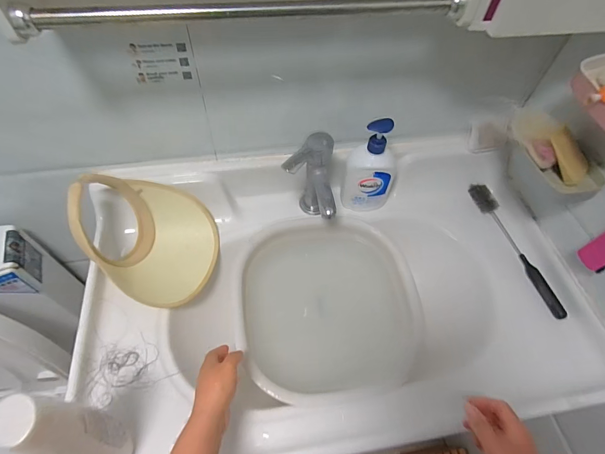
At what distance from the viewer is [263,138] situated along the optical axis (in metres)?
0.63

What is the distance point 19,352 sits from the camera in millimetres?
658

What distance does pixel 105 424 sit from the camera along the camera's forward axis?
404 millimetres

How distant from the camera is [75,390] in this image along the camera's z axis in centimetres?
47.4

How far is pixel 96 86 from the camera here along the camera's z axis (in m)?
0.51

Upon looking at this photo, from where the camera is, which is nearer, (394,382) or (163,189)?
(394,382)

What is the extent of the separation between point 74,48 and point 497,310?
30.03 inches

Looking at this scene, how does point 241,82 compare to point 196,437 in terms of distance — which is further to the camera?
point 241,82

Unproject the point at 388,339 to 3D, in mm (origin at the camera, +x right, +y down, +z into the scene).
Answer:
(146, 191, 593)

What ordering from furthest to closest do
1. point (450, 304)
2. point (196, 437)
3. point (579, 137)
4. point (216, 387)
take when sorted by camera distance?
1. point (450, 304)
2. point (579, 137)
3. point (216, 387)
4. point (196, 437)

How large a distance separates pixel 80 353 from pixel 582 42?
88.5 centimetres

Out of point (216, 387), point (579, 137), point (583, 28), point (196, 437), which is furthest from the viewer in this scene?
point (579, 137)

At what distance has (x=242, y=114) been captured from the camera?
0.59 meters

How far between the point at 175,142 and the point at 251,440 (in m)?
0.49

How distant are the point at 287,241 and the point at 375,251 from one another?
0.16 meters

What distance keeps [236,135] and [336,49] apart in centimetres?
21.5

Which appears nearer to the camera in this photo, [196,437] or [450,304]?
[196,437]

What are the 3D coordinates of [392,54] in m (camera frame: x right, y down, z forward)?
(0.146, -0.279, 0.566)

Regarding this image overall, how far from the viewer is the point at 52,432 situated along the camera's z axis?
30.6 cm

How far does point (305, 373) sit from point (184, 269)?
27.4 centimetres

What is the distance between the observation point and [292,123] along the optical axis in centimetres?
62.0

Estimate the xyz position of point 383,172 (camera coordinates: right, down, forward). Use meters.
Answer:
(0.142, -0.096, 0.610)

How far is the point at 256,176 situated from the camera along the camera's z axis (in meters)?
0.69
